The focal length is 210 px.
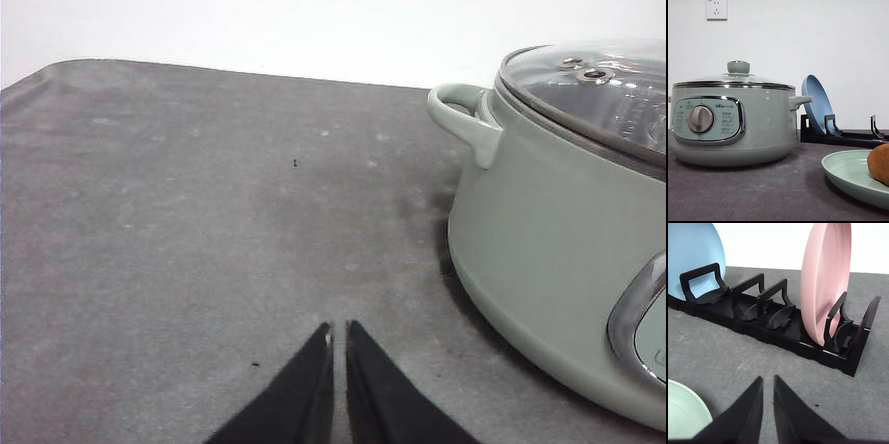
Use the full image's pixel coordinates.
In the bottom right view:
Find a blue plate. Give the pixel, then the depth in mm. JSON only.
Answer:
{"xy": [678, 257], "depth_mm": 412}

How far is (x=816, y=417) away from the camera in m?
0.071

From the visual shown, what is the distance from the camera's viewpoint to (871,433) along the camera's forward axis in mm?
229

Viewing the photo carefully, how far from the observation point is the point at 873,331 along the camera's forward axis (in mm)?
400

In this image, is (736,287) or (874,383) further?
(736,287)

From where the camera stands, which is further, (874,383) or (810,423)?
(874,383)

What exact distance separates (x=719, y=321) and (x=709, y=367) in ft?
0.378

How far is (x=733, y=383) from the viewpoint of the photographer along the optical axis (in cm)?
27.0

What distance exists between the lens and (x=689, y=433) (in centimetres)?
20.3

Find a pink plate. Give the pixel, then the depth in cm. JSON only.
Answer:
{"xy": [823, 278], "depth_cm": 34.7}

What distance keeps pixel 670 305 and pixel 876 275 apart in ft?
2.004

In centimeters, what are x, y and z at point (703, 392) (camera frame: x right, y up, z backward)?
(-9.2, -7.3, -25.5)

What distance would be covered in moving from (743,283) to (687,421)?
0.767 feet

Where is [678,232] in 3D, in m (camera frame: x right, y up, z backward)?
(-0.199, 0.202, -0.407)

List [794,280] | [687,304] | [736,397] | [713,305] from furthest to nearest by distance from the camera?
[794,280] → [713,305] → [687,304] → [736,397]

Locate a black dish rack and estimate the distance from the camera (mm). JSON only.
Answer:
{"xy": [768, 321], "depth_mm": 357}

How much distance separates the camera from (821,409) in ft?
0.816

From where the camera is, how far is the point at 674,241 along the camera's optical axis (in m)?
0.402

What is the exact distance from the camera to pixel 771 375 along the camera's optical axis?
0.286 m

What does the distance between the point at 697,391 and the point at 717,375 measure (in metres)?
0.035
